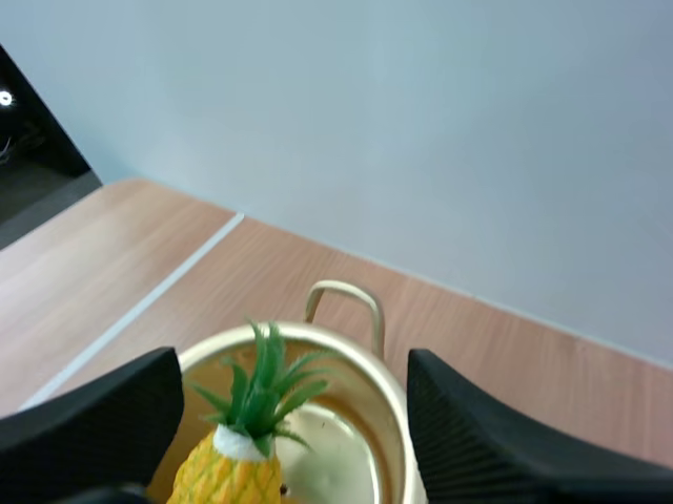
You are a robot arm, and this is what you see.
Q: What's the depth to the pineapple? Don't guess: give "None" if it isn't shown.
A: 179 mm.
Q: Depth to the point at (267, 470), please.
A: Maybe 185 mm.
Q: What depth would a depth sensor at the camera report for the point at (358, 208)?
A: About 357 mm.
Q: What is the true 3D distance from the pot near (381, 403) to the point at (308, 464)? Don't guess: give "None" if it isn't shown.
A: ~77 mm
